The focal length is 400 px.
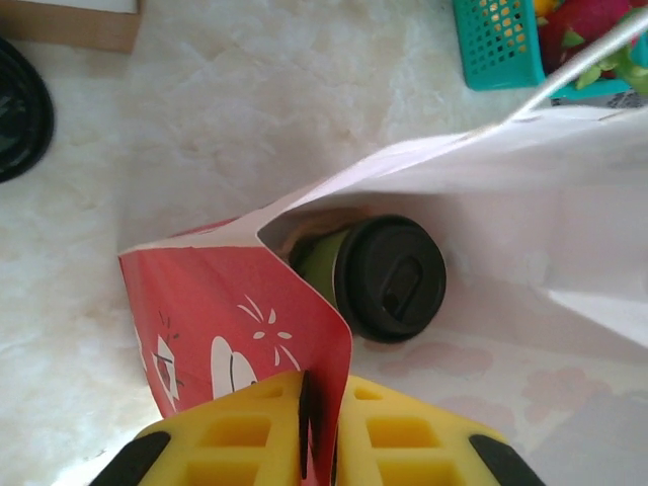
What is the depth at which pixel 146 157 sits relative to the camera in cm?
30.0

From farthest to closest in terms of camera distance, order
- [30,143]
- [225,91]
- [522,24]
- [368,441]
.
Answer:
[522,24], [225,91], [30,143], [368,441]

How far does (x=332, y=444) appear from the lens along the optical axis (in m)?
0.074

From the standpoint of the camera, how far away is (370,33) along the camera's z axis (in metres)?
0.407

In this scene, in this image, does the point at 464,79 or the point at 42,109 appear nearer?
the point at 42,109

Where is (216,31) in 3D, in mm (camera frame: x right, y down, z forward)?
(-83, -176, 325)

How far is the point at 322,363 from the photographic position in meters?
0.083

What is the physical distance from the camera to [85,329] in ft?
0.920

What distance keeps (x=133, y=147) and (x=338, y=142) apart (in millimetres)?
186

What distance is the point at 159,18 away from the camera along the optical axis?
0.302 meters

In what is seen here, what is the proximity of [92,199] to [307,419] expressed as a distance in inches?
10.32

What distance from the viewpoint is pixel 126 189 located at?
29.2cm

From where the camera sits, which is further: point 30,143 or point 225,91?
point 225,91

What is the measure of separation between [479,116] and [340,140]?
0.219 m

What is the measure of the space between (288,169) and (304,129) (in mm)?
43

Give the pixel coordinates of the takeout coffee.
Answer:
(391, 278)

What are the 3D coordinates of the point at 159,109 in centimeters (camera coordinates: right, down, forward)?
(-12.1, -10.5, 30.3)

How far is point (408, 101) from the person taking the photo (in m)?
0.436
